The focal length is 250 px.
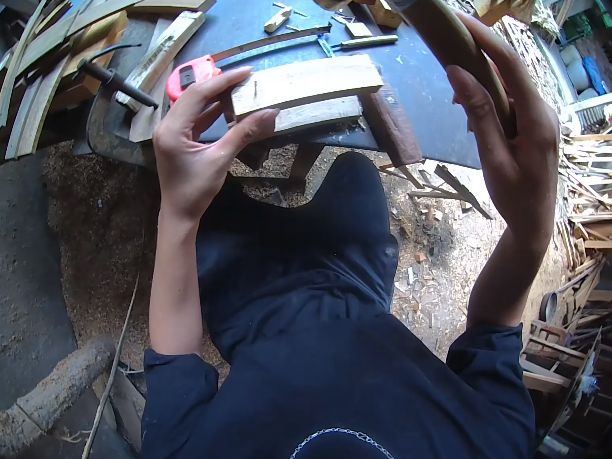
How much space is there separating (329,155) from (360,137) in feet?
2.409

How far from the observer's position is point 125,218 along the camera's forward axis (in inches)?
32.24

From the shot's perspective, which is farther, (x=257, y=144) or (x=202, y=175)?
(x=257, y=144)

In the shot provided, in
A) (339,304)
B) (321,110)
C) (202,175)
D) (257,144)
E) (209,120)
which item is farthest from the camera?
(257,144)

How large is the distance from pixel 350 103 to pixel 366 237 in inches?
10.99

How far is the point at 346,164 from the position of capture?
1.888ft

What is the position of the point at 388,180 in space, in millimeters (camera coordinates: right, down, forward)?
(378, -225, 1066)

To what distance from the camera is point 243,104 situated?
182 millimetres

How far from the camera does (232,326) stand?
384 millimetres

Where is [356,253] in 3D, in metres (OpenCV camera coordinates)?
(0.097, 0.047, 0.468)

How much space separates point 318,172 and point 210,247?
661 millimetres

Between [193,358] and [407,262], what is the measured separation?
103.2 centimetres

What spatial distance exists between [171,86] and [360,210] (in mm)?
417

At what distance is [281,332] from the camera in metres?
0.362

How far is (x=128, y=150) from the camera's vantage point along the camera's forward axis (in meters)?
0.217

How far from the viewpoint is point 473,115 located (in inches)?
4.52

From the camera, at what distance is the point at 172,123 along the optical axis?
0.527 feet

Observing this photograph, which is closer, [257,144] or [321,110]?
[321,110]

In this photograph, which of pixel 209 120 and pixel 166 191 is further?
pixel 209 120

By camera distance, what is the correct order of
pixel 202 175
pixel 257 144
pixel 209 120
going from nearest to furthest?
pixel 202 175, pixel 209 120, pixel 257 144

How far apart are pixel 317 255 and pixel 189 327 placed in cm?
25.9

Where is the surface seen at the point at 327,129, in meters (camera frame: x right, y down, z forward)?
(0.025, -0.121, 0.277)

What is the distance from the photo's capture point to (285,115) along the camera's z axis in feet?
0.830
